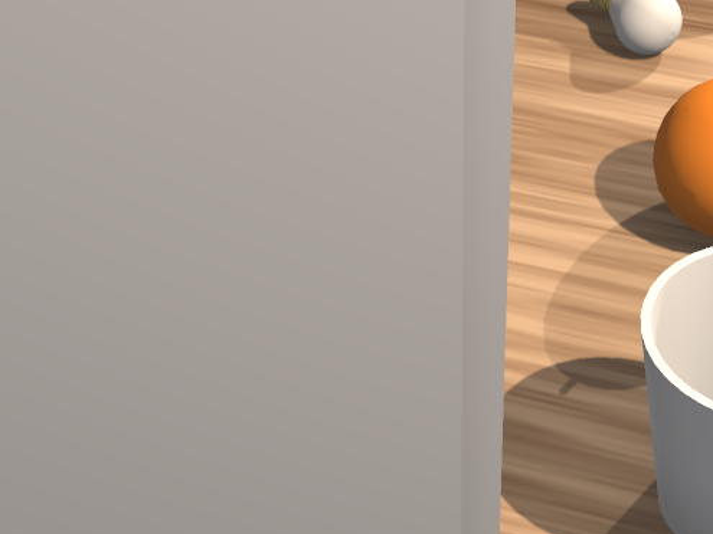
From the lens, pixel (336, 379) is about 312mm away.
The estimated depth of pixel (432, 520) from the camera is 341mm.
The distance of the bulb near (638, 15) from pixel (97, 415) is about 449mm.
